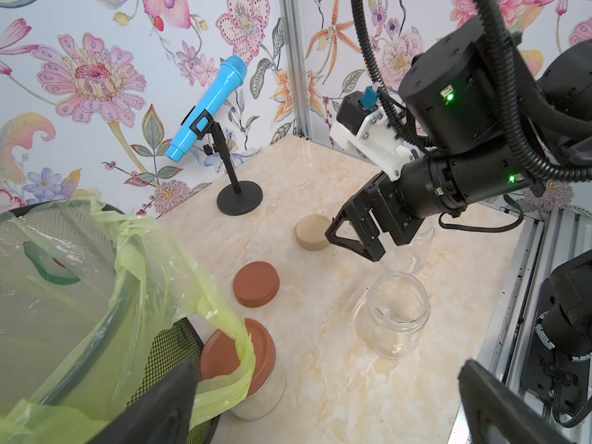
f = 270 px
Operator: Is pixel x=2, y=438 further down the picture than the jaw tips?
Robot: yes
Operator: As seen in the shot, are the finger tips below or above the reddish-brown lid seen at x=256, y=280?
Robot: below
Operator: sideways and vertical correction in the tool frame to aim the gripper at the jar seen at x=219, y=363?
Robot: left 12.4 cm and down 17.9 cm
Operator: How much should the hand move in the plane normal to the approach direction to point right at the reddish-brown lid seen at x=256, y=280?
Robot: left 13.1 cm and down 21.6 cm
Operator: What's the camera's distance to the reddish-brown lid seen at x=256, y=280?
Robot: 48.9 cm
